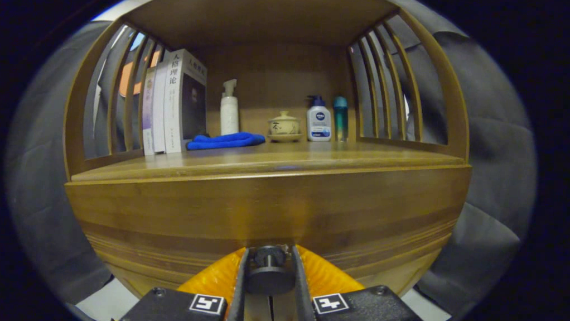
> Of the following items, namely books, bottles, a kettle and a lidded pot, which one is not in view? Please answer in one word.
Kettle
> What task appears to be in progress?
Opening a drawer
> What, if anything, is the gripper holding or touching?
The gripper's fingers are positioned around a round dark knob.
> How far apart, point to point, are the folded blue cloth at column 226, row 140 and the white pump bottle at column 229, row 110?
4.9 inches
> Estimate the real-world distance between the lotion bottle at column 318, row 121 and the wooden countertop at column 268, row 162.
13.8 inches
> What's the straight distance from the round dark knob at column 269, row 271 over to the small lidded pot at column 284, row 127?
13.8 inches
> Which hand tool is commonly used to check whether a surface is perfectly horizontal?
A spirit level
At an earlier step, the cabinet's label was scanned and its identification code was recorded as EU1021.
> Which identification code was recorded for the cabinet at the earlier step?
EU1021
